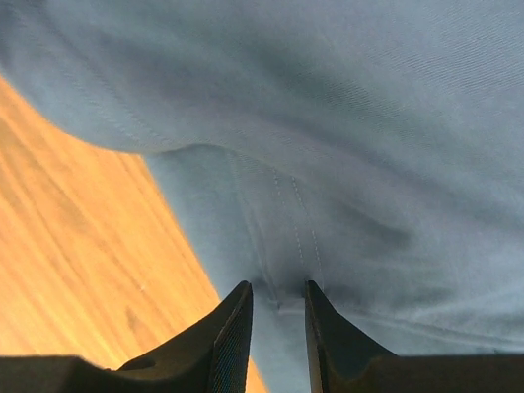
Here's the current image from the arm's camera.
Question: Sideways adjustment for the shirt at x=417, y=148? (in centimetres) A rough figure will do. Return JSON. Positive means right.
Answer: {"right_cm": 4}

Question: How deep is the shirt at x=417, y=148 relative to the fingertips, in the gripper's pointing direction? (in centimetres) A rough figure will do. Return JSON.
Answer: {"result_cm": 2}

